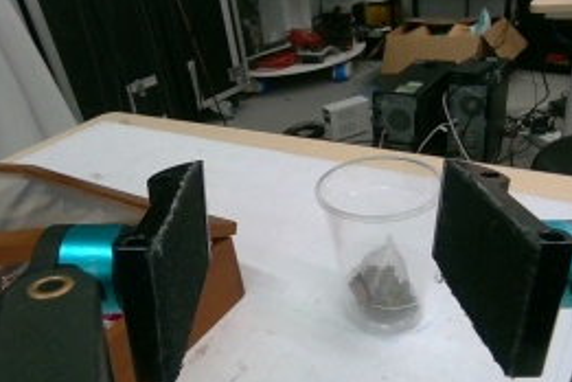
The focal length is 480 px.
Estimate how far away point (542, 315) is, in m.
0.078
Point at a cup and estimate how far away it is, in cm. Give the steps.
Location: (380, 189)
Edges: (378, 156), (378, 332)
Size in the image = 332 - 156 = 176 px
Physical size ≈ 10.8 cm
Depth = focal length × physical size / size in the image = 480 × 10.8 / 176 = 29.5 cm
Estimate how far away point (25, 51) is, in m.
1.730
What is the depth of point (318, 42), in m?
2.974
